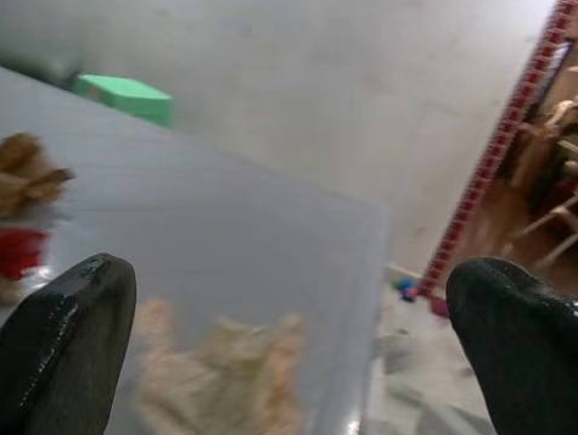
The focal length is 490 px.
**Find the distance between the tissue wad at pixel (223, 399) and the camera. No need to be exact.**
25 cm

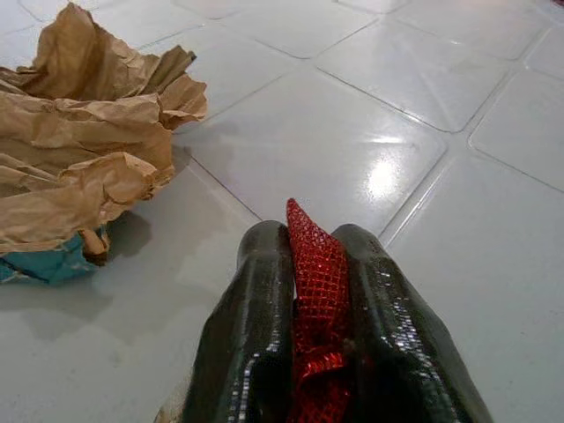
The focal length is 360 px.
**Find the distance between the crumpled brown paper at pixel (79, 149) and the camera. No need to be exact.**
15 cm

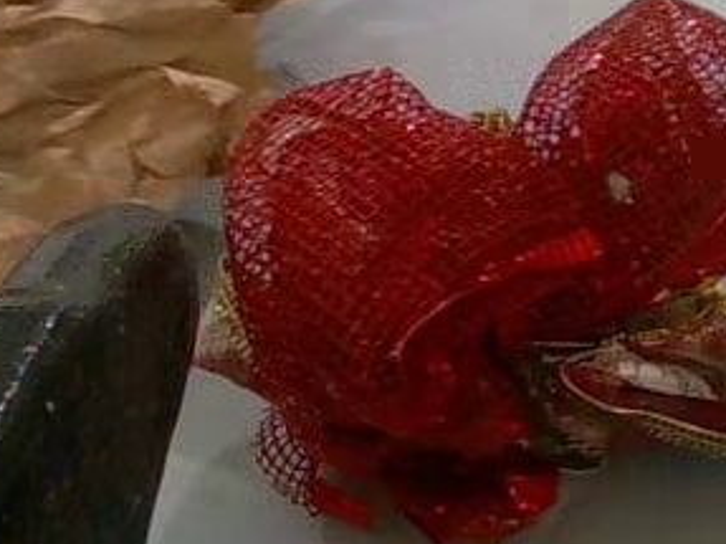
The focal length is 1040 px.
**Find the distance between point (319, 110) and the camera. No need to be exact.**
12 cm

